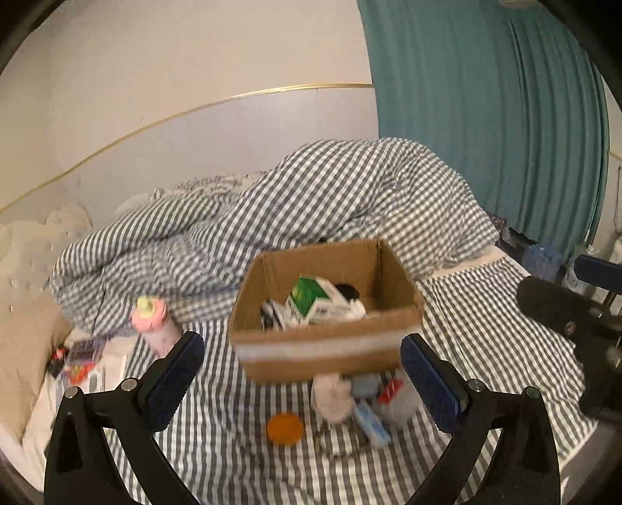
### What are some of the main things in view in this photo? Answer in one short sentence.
A cardboard box, a checked duvet, a pink bottle, a round orange object, a teal curtain and dark gripper jaws are in view.

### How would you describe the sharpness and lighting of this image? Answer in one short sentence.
The scene is evenly lit, but the image is a little soft, with fine details blurred.

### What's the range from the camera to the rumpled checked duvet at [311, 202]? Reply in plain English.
The camera is 46.1 centimetres from the rumpled checked duvet at [311, 202].

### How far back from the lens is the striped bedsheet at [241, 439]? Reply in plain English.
The depth is 29.7 centimetres.

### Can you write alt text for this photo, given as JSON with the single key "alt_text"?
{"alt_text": "An open cardboard box on a bed with black and white checked bedding, with small items scattered in front and dark gripper jaws in the foreground."}

